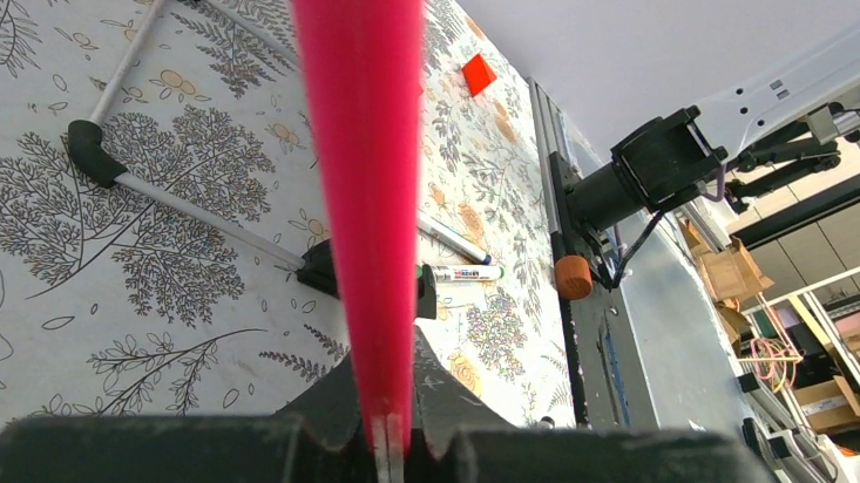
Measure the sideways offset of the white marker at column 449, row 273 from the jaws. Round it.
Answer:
0.03 m to the right.
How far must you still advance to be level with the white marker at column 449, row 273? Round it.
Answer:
0.11 m.
